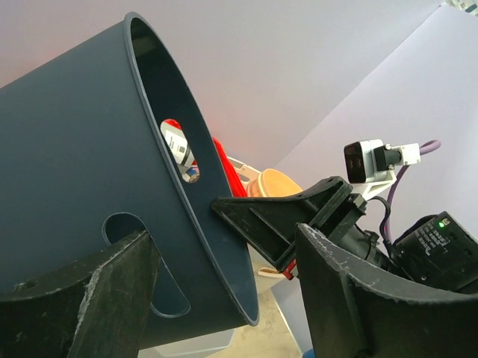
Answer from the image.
To line up with the large container at [88, 174], the gripper must shift left.
Seen from the camera, the large container at [88, 174] lies at a depth of 4.8 inches.
